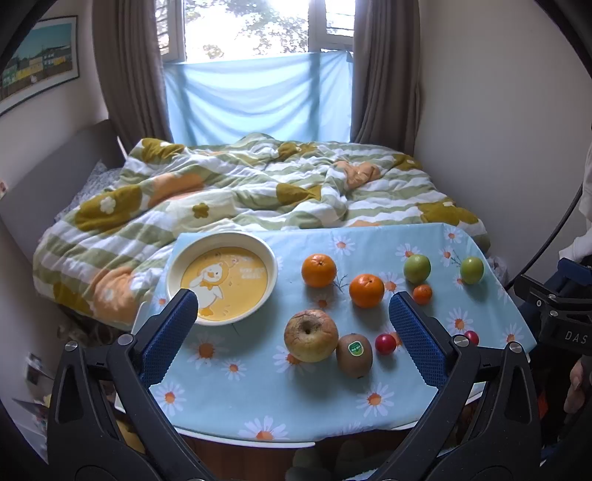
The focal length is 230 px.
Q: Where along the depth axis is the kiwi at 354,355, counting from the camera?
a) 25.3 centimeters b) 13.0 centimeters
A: a) 25.3 centimeters
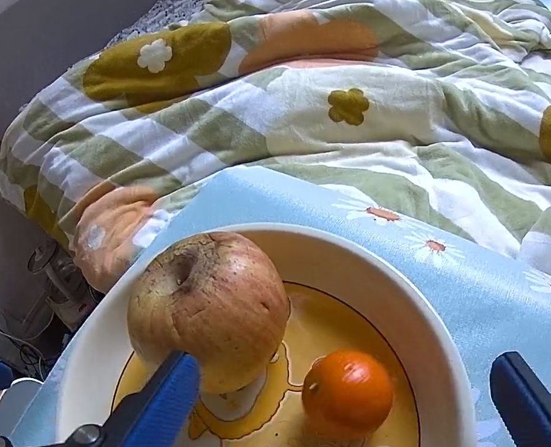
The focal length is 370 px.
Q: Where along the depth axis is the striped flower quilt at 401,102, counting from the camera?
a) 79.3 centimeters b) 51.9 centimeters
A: b) 51.9 centimeters
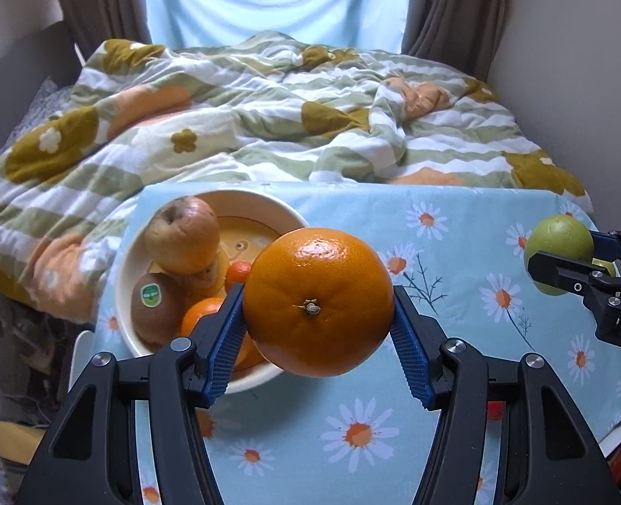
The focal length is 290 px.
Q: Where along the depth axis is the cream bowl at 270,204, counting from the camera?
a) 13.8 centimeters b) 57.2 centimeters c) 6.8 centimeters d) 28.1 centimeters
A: d) 28.1 centimeters
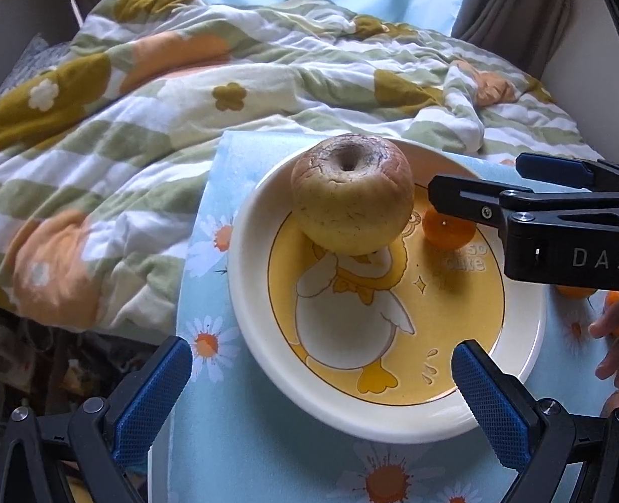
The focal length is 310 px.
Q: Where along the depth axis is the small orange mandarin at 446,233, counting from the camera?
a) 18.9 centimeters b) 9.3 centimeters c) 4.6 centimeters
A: a) 18.9 centimeters
